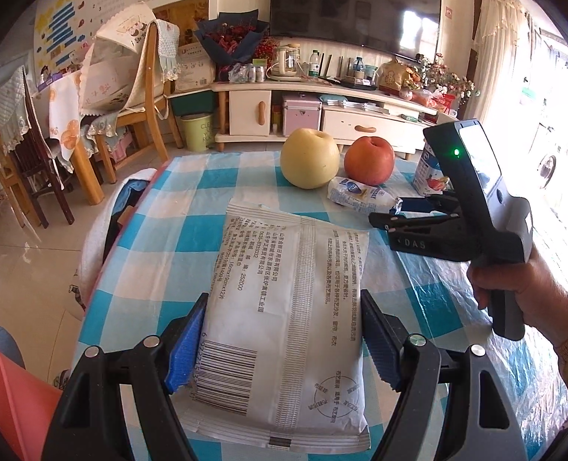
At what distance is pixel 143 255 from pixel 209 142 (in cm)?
136.6

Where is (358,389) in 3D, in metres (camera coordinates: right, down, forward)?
(0.035, 0.074, 0.083)

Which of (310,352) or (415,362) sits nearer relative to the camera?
(415,362)

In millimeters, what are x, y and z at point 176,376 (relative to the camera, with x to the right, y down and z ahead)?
(-39, 52, 63)

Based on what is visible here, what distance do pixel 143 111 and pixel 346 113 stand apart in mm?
1153

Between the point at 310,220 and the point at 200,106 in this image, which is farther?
the point at 200,106

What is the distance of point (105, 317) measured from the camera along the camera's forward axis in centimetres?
14.8

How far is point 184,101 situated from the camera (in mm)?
1161

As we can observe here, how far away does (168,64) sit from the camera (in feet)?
2.846

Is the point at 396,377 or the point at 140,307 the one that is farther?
the point at 140,307

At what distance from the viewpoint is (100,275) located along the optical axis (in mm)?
175

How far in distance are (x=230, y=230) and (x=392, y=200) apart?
216mm

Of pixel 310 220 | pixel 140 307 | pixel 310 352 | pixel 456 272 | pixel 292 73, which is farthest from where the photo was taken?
pixel 292 73

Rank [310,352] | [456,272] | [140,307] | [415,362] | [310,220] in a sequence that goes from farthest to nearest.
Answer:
[456,272], [140,307], [310,220], [310,352], [415,362]

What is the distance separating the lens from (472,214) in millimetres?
119

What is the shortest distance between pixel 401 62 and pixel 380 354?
185.6 cm

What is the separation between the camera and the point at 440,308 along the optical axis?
0.575 feet

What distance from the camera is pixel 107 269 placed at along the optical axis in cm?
18.1

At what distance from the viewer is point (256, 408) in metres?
0.075

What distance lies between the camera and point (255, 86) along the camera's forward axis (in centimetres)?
108.0

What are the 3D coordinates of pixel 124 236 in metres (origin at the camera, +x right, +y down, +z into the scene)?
(-0.184, 0.005, 0.216)

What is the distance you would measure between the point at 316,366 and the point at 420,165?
34.4 cm

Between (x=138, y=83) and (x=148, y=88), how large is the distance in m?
0.072
